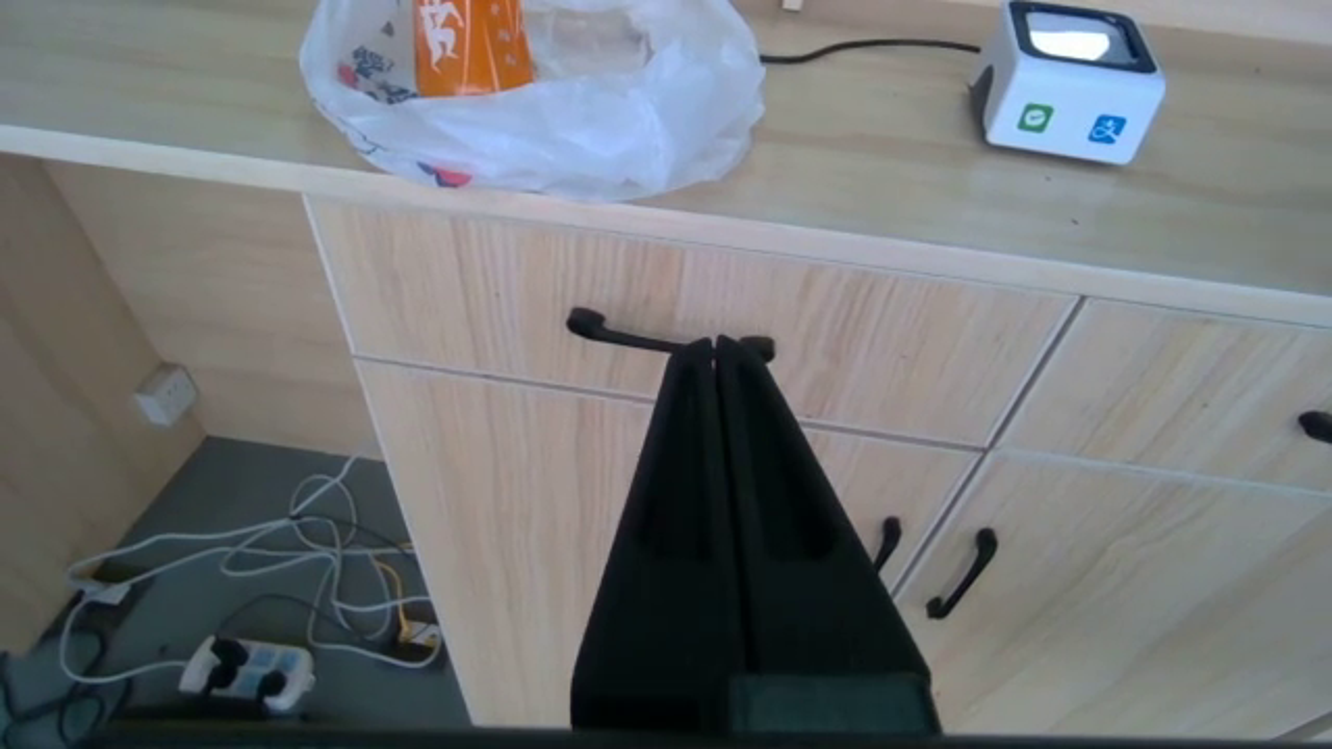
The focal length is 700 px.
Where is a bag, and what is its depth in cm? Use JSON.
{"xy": [627, 125], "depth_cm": 31.2}
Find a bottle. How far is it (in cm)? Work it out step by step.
Pixel: (473, 55)
Edges: (417, 49), (527, 43)
Apparent size = sqrt((527 - 417)**2 + (49 - 43)**2) = 110 px
Actual size ~ 6.2 cm
Depth = focal length * actual size / apparent size = 700 * 6.2 / 110 = 39.5 cm
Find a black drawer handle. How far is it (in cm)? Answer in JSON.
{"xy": [941, 606], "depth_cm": 60.8}
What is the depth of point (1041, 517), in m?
0.53
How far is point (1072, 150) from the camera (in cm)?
46.4
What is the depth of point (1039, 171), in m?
0.46
